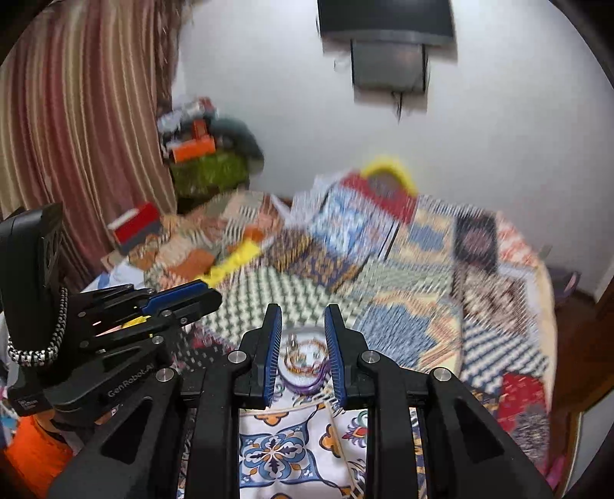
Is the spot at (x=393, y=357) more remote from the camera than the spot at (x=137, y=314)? yes
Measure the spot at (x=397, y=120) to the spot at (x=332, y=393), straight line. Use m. Somewhere around 1.329 meters.
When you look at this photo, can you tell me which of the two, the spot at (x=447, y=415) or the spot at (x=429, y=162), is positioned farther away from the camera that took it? The spot at (x=429, y=162) is farther.
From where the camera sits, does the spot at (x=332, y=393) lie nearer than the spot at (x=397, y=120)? yes
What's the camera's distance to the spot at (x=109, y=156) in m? Looks like 1.174 meters.
